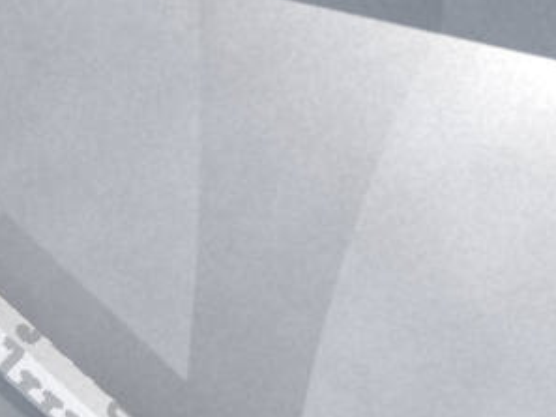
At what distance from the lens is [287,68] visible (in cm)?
14.1

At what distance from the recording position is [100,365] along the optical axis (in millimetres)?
146

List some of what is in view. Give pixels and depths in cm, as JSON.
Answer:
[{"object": "bin", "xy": [307, 251], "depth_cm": 14.4}]

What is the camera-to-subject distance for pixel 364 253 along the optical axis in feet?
0.472

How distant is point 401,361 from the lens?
0.146 metres
